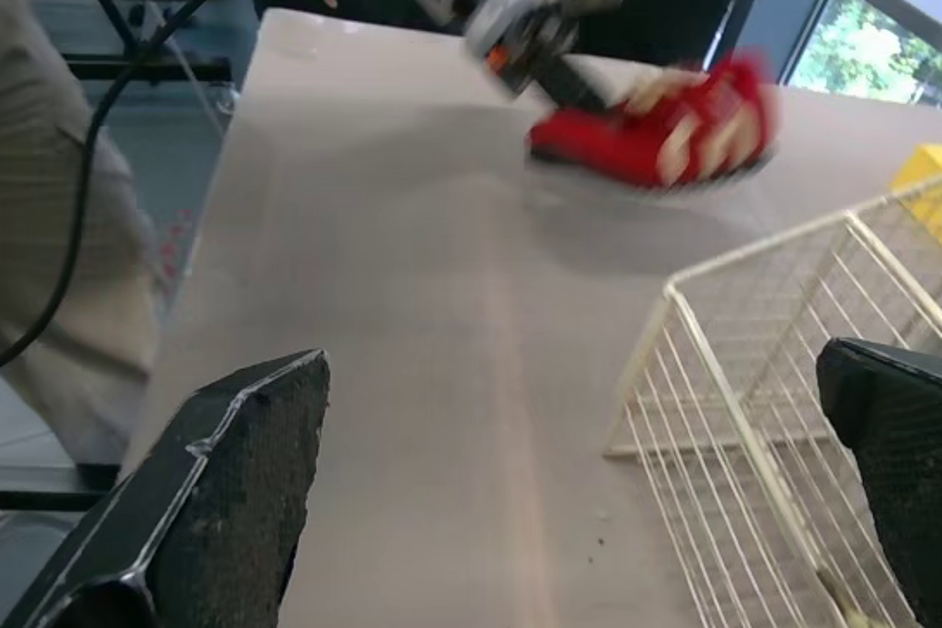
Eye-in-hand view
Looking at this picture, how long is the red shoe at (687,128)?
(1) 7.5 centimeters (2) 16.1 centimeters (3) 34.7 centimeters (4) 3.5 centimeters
2
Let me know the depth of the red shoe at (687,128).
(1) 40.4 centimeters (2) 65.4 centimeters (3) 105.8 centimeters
1
